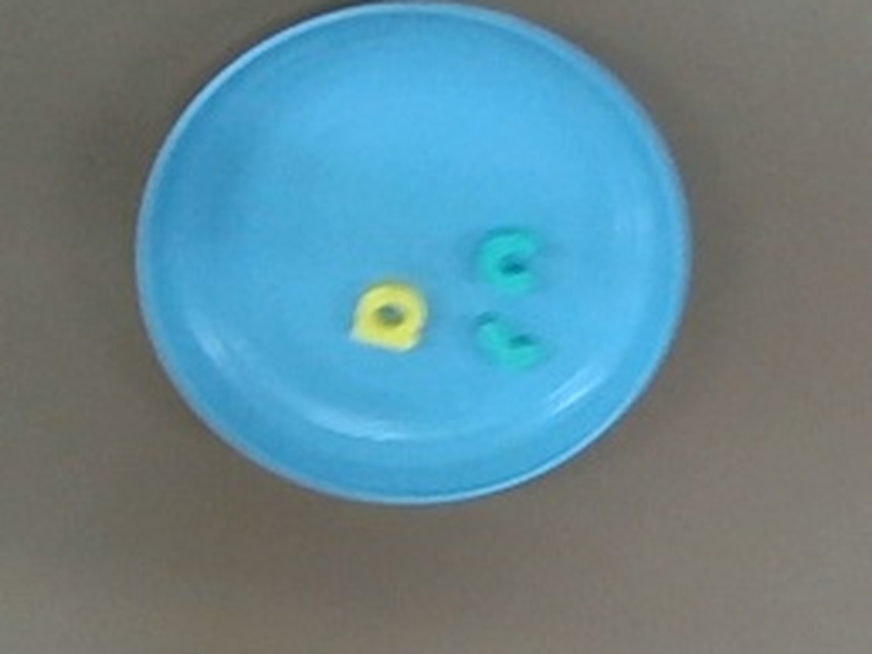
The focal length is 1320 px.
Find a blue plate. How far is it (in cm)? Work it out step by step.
Location: (412, 232)
Opposite edges: (137, 252), (687, 252)
Apparent size = 687 − 137 = 550 px
Physical size ≈ 19.9 cm
Distance from the camera = focal length × physical size ÷ apparent size = 1320 × 19.9 ÷ 550 = 47.8 cm
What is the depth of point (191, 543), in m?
0.558
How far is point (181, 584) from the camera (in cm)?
56.6
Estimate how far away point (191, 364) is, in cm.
50.0
